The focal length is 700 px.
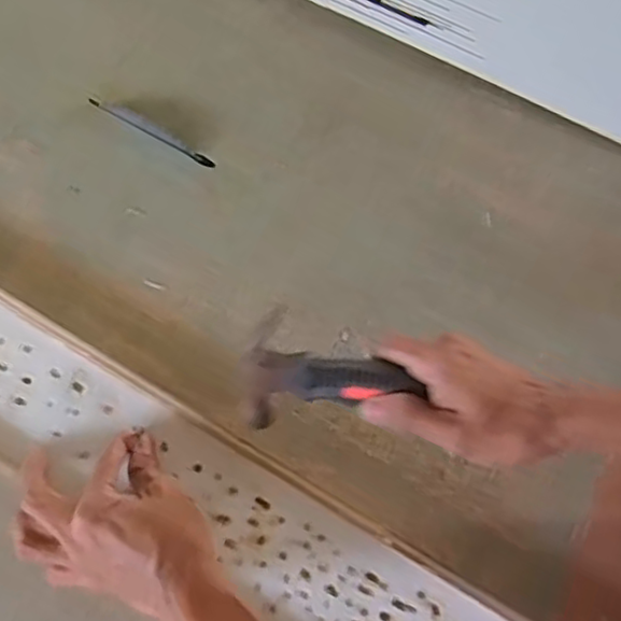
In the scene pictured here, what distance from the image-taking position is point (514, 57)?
28.70 inches

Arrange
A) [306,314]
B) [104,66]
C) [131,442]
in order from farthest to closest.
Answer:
[104,66]
[306,314]
[131,442]

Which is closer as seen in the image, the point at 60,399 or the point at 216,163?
the point at 60,399

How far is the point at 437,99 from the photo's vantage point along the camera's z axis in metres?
0.709

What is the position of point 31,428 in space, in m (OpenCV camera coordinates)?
(-0.222, 0.087, 0.592)

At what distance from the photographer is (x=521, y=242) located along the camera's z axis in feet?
2.178

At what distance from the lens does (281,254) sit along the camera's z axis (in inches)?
25.81

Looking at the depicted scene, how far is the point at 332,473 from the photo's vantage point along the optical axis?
0.597 metres

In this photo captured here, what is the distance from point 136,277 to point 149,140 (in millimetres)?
148

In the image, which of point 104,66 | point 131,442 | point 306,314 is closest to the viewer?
point 131,442

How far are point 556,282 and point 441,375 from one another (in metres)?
0.238

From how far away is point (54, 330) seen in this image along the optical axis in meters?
0.609

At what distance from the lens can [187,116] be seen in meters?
0.709

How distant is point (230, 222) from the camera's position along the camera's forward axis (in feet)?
2.199

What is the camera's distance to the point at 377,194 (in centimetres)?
67.1

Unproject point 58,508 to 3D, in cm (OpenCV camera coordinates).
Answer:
(-17.6, 13.1, 53.2)

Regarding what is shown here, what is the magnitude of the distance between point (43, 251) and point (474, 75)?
468 millimetres

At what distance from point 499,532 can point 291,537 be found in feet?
0.536

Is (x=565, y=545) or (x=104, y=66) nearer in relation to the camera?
(x=565, y=545)

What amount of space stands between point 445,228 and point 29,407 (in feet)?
1.291

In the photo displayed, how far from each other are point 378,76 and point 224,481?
0.427 m

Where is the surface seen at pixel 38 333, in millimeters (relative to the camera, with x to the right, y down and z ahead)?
(-232, 13, 619)
